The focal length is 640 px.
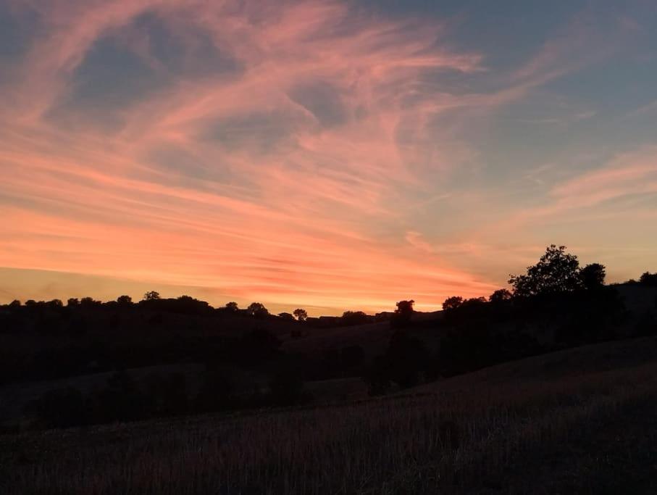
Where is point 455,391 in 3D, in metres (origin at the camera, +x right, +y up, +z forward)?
(6.44, -7.33, 32.78)

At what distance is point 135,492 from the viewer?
8.86 meters

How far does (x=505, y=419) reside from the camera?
14.5 metres

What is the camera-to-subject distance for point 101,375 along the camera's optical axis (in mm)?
71125

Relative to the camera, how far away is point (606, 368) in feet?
129

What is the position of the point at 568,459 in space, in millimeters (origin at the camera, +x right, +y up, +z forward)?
(3983, -3514, 10711)

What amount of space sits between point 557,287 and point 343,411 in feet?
155

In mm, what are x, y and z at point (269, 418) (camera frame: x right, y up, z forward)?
(-2401, -6910, 26062)

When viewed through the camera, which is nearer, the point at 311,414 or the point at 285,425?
the point at 285,425

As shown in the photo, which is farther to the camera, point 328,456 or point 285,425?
point 285,425

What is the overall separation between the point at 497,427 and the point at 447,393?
1844cm

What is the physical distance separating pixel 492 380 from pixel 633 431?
2807 cm

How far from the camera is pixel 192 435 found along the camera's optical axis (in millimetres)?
21125

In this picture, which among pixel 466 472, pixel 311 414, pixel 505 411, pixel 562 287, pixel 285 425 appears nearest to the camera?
pixel 466 472

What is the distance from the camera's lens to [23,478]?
10547 millimetres

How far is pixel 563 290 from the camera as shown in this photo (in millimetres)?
65938

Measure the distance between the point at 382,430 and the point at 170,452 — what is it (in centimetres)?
502

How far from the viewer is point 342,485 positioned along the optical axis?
347 inches

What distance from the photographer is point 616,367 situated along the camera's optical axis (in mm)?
39781

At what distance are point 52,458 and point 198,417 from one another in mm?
16777

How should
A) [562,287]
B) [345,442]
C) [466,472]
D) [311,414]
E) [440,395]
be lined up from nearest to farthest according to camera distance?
[466,472] < [345,442] < [311,414] < [440,395] < [562,287]

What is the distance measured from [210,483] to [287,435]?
16.1ft

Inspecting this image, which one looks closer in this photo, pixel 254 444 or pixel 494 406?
pixel 254 444
